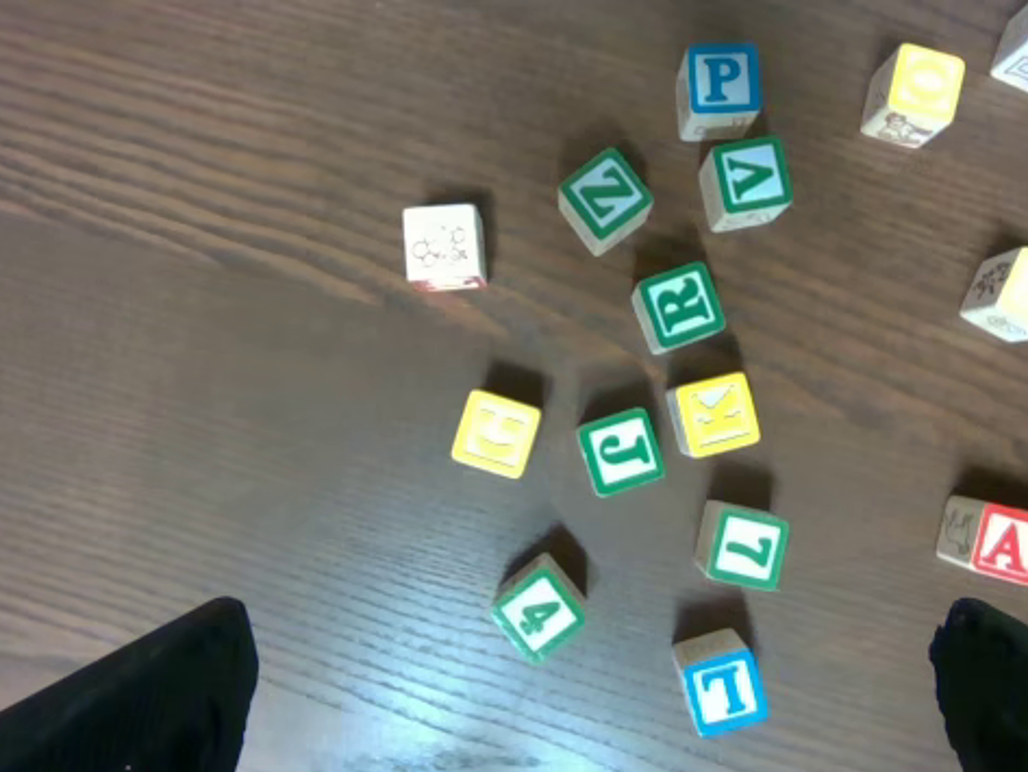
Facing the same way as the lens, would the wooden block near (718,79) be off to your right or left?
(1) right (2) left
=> (1)
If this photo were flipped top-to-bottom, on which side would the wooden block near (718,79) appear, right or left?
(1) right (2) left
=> (1)
